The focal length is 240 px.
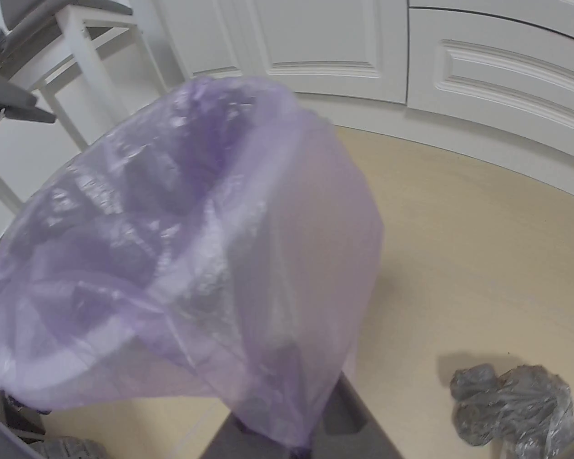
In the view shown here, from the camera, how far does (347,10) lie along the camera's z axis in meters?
0.313

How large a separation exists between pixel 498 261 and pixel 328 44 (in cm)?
48.3

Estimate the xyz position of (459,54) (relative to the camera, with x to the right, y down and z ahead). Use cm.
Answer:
(26.9, -27.3, 25.9)

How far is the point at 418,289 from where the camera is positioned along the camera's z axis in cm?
26.6

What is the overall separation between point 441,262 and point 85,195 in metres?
0.404

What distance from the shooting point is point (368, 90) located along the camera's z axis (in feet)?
1.366

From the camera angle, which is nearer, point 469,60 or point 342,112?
point 469,60

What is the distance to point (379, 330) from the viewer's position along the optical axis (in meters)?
0.249

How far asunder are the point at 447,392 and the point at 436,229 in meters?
0.218

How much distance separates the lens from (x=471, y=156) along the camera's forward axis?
0.375 metres

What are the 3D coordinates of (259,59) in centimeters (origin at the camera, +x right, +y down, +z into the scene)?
(-7.3, -43.0, 51.5)

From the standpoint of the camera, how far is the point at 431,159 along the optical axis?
0.402 meters

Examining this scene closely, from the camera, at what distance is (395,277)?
284mm

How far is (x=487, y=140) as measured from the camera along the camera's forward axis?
330 mm

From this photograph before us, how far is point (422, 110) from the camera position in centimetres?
37.1

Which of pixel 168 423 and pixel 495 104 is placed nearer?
pixel 168 423

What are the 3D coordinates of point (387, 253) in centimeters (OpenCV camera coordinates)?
(13.9, 3.4, 30.9)

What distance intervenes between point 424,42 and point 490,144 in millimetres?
219

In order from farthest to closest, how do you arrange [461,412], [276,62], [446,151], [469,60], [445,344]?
1. [276,62]
2. [446,151]
3. [469,60]
4. [445,344]
5. [461,412]

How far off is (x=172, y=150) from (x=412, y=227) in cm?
32.2

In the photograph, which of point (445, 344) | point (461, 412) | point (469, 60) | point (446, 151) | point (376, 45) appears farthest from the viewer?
point (446, 151)

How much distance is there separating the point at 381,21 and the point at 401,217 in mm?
337

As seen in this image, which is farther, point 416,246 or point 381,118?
point 381,118
